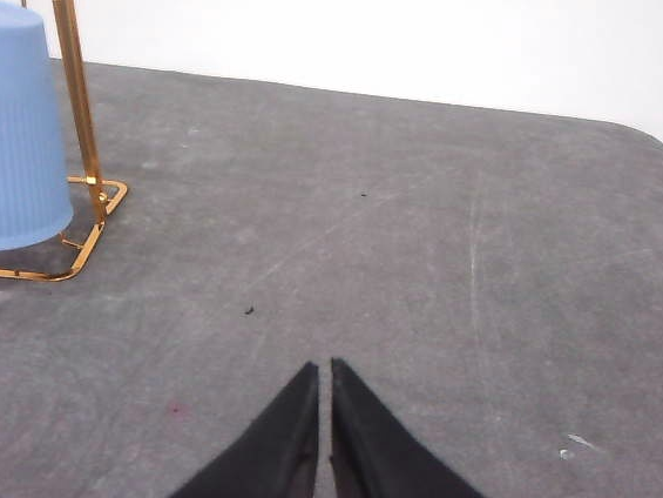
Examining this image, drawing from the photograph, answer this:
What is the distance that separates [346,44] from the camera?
66.6cm

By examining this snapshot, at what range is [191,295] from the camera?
31.9cm

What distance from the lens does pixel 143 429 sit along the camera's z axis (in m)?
0.24

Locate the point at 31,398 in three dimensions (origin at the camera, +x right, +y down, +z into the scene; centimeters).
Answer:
(-13.8, 6.9, 24.4)

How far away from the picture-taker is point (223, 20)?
657 millimetres

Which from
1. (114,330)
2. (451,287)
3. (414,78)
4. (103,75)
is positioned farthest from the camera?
(414,78)

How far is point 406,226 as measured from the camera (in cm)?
41.9

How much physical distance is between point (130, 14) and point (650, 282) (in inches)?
24.87

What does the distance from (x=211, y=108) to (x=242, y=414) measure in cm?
42.0

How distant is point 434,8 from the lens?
641 mm

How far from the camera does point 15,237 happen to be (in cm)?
27.4

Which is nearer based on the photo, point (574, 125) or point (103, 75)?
point (103, 75)

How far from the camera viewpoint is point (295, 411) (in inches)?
3.75

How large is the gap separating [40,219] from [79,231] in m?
0.08

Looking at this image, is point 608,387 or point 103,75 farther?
point 103,75

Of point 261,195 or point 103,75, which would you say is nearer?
point 261,195

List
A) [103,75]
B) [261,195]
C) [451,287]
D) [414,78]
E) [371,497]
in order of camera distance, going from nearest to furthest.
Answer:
[371,497]
[451,287]
[261,195]
[103,75]
[414,78]

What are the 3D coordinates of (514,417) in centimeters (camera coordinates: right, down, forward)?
(9.2, 8.5, 26.8)

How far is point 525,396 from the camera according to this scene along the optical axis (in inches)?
11.05

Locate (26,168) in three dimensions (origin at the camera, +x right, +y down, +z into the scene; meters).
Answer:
(-0.152, -0.040, 0.264)

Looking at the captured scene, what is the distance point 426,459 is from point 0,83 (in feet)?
0.83

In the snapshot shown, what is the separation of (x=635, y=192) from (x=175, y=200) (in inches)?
17.00

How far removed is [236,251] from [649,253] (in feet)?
1.06
